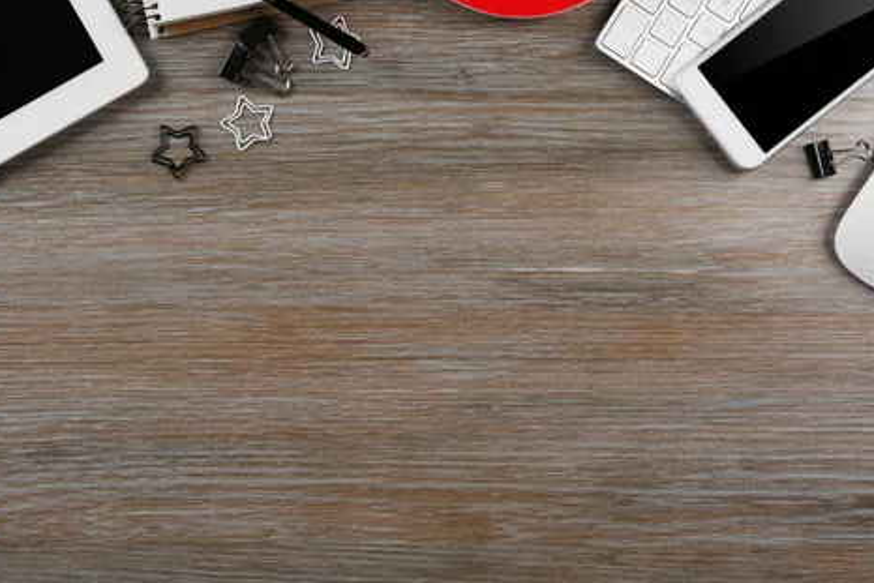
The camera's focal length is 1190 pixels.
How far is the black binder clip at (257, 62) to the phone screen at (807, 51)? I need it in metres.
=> Close to 0.302 metres.
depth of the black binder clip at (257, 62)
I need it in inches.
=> 26.4 inches.
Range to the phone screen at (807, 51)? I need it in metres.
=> That's 0.648 metres.
